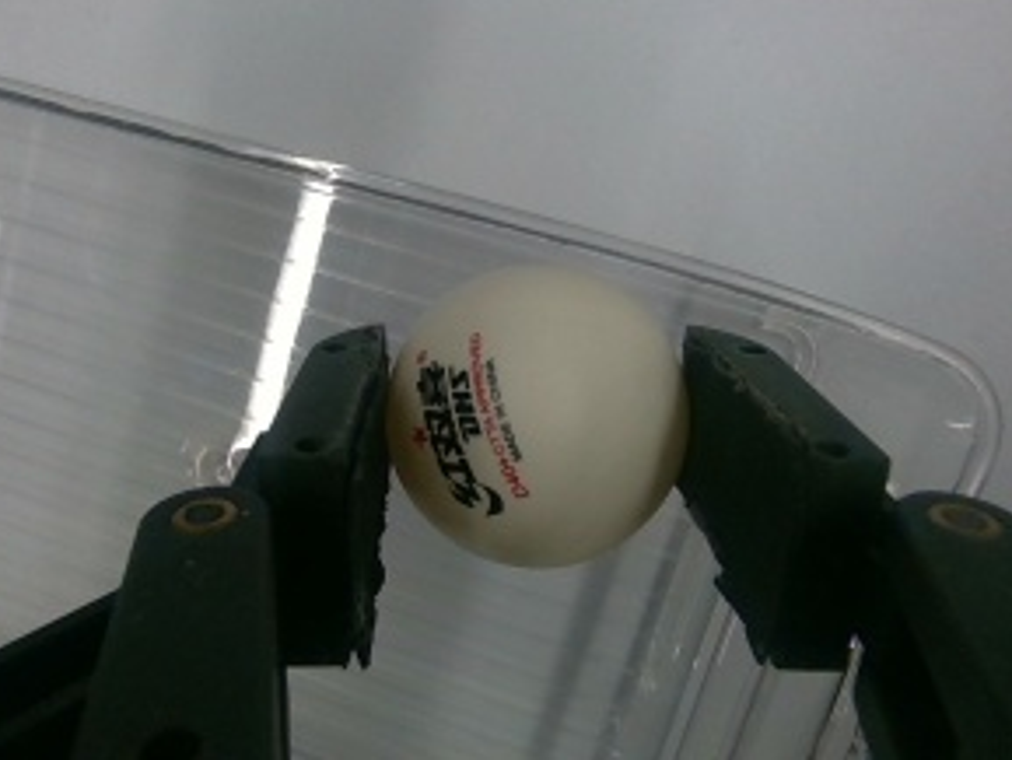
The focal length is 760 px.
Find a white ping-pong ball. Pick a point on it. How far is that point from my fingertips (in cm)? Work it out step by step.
Where the fingertips would meet: at (534, 390), depth: about 11.4 cm
White ping-pong ball: at (534, 411), depth: about 7.8 cm
Ahead = object depth - fingertip depth = 7.8 - 11.4 = -3.6 cm
Right of the fingertips: about -0.3 cm
Down from the fingertips: about 0.0 cm
Distance = sqrt(ahead^2 + right^2 + down^2) = sqrt((-3.6)^2 + (-0.3)^2 + 0.0^2) = 3.6 cm
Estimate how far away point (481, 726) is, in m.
0.205
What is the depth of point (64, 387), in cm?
21.0
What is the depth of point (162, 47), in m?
0.193
